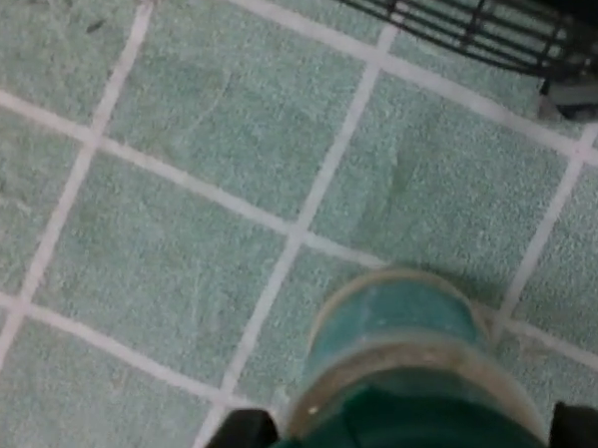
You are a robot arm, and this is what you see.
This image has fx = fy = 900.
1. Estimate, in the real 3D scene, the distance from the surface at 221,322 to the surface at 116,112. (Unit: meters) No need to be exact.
About 0.05 m
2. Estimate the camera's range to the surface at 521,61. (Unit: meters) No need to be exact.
About 0.19 m
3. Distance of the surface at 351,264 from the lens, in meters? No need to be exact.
About 0.20 m
